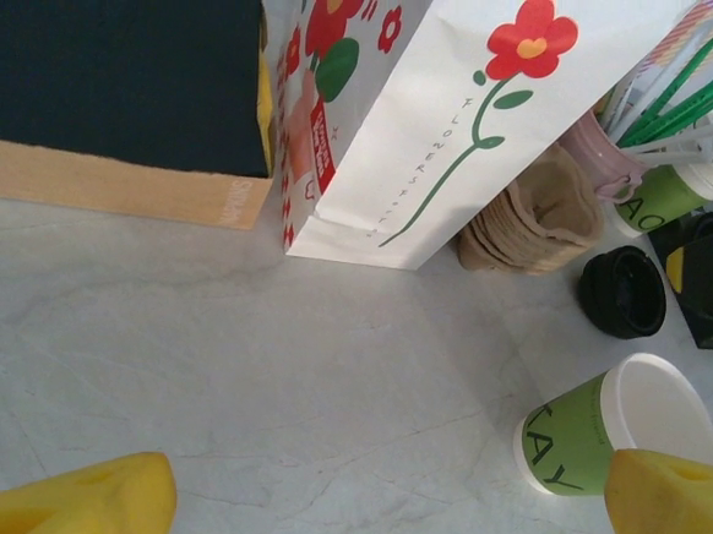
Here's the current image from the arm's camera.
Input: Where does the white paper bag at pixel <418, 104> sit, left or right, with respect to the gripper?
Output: Right
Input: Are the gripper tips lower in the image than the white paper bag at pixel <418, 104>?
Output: Yes
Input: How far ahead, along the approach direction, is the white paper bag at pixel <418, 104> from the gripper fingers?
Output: 7.3 inches
